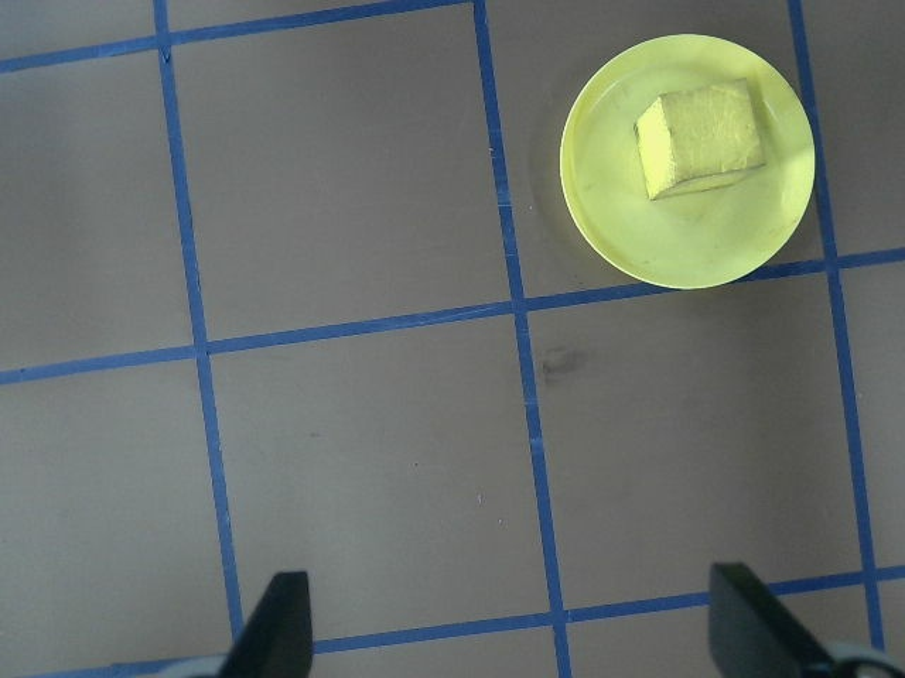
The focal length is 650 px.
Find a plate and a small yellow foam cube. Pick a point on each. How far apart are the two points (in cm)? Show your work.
Plate: at (704, 239), depth: about 49.2 cm
Small yellow foam cube: at (699, 140), depth: about 44.8 cm
Gap across the image: about 6.5 cm
Depth gap = 49.2 - 44.8 = 4.4 cm
Distance = sqrt(gap across the image^2 + depth gap^2) = sqrt(6.5^2 + 4.4^2) = 7.8 cm
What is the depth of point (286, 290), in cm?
49.9
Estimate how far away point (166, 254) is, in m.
0.500
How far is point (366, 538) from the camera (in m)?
0.502
